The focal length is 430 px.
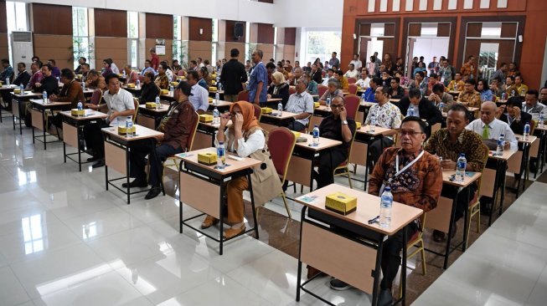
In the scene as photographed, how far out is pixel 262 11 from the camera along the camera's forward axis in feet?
70.2

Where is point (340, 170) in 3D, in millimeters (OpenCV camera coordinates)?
(935, 251, 6059)

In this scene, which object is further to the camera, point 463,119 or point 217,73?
point 217,73

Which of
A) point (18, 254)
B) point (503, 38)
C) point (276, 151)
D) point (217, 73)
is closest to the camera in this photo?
point (18, 254)

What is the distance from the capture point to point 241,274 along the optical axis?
3781 mm

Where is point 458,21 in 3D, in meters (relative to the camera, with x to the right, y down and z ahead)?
(6.18, -4.41, 14.50)

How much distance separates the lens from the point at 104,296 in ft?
11.1

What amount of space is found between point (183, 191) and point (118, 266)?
974 millimetres

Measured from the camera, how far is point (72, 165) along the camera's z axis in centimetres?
680

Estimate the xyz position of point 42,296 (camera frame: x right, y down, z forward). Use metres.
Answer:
(-1.78, 1.11, 3.35)

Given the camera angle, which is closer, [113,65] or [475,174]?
[475,174]

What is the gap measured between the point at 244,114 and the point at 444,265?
240 centimetres

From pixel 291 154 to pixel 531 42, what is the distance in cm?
1178

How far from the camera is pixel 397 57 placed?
638 inches

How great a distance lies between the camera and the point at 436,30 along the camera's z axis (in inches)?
594

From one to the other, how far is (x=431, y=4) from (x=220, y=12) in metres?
9.21

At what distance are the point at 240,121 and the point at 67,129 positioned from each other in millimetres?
3586

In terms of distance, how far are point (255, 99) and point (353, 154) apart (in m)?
2.73

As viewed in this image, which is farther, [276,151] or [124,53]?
[124,53]

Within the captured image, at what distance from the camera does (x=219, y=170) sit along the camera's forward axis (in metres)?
3.94

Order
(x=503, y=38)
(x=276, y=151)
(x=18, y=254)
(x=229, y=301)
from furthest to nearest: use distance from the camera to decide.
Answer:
1. (x=503, y=38)
2. (x=276, y=151)
3. (x=18, y=254)
4. (x=229, y=301)

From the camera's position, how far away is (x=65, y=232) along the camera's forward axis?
448 centimetres

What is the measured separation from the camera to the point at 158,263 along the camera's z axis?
3.91m
